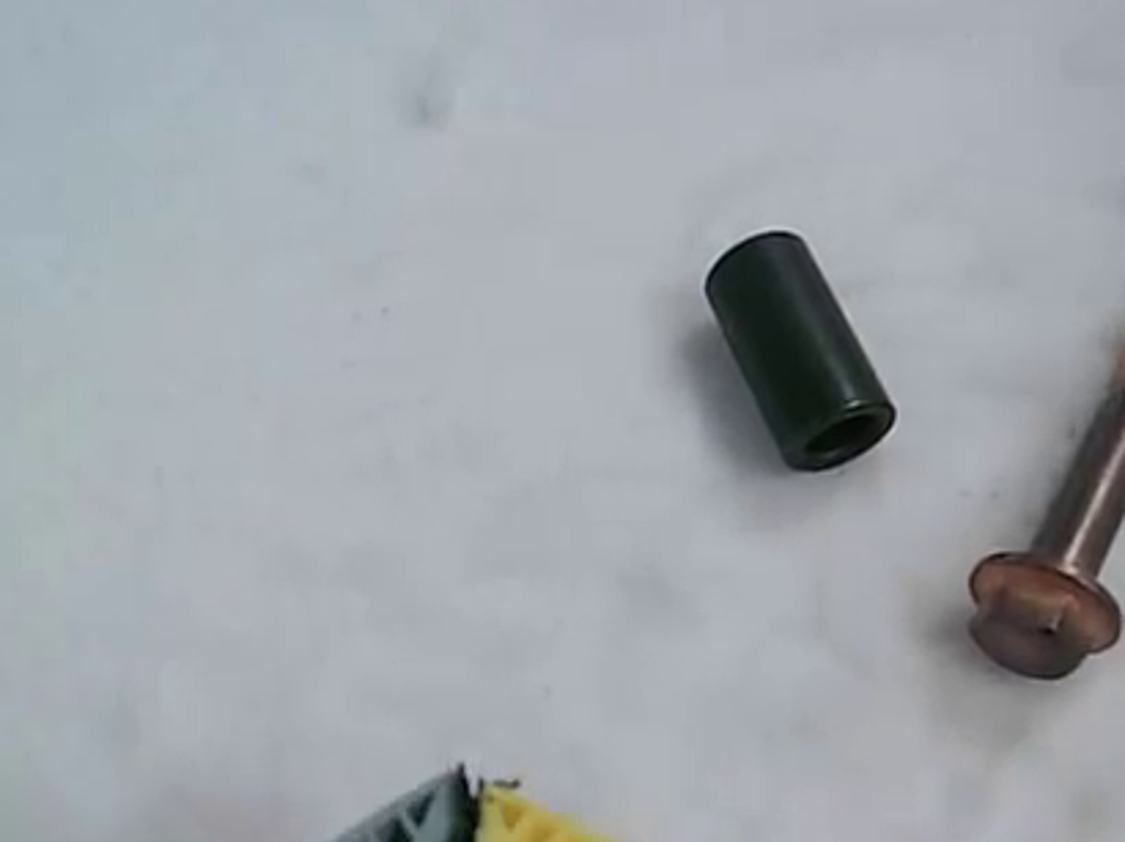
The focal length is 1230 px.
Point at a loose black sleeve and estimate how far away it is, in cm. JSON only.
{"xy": [797, 355], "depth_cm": 18.7}
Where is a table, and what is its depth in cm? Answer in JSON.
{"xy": [86, 325], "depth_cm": 22.8}
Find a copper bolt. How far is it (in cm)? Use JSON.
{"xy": [1098, 475], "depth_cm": 17.8}
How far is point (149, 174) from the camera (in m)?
0.242
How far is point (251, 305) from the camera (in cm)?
22.5
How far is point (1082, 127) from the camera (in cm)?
21.8
